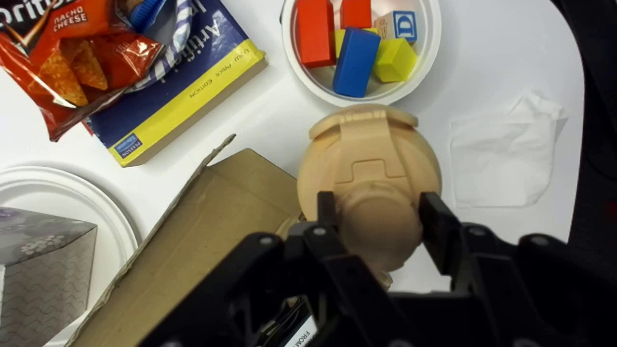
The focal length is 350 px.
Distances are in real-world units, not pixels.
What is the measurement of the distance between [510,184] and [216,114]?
34.7 cm

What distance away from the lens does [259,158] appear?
307mm

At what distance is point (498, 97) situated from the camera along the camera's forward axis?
0.405 meters

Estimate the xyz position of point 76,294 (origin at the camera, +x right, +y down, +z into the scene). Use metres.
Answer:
(-0.259, 0.132, 0.390)

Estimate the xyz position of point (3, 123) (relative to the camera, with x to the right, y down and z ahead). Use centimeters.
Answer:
(-34.6, -5.8, 39.8)

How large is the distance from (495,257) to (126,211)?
16.11 inches

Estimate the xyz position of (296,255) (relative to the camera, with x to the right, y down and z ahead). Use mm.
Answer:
(-5, 27, 119)

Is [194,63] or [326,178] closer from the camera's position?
[326,178]

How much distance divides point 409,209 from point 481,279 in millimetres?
64

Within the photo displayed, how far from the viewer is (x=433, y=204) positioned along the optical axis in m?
0.151

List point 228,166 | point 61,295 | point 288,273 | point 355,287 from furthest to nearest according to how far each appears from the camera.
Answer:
point 61,295 → point 228,166 → point 288,273 → point 355,287

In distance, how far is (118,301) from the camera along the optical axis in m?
0.322

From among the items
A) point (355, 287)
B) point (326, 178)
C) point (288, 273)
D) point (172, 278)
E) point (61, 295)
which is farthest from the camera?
point (61, 295)

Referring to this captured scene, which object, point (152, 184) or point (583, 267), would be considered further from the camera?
point (152, 184)

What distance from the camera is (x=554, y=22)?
1.304 feet

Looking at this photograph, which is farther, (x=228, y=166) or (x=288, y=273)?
(x=228, y=166)

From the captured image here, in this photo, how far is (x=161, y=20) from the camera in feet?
1.041

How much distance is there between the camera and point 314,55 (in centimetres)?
33.5

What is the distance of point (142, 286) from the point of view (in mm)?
325

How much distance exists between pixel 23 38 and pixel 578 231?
2.273 feet

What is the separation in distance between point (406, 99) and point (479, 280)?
0.337m

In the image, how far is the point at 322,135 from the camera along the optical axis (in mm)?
190

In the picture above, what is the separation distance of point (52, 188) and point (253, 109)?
0.796 ft
